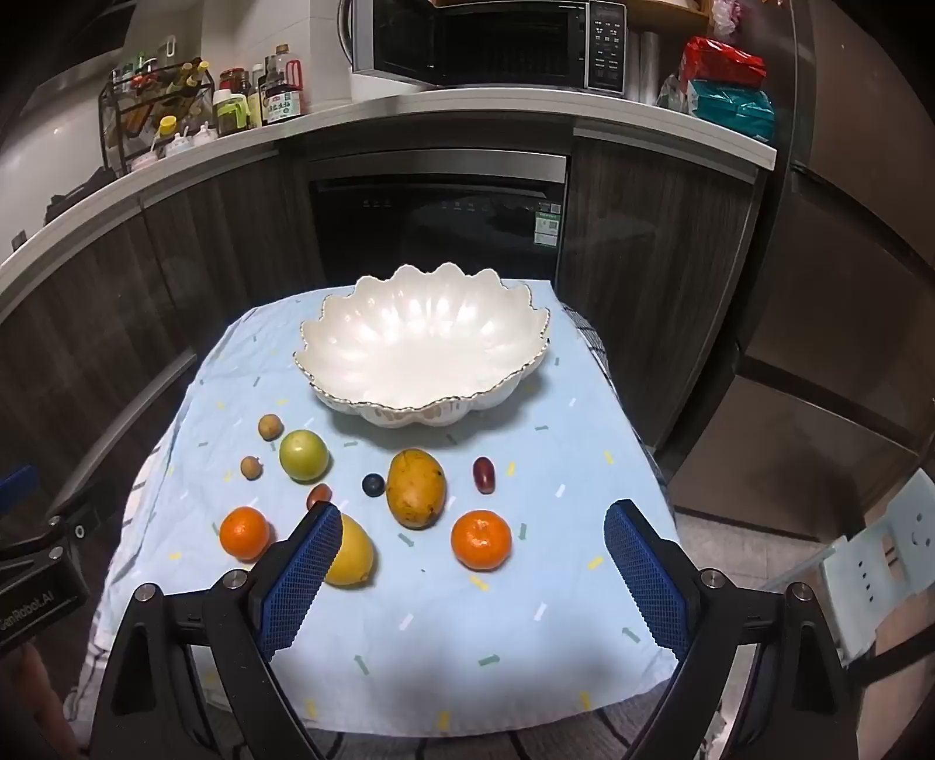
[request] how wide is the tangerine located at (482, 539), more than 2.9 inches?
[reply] no
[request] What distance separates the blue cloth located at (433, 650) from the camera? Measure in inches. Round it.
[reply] 8 inches
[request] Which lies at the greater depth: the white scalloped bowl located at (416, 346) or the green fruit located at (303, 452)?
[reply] the white scalloped bowl
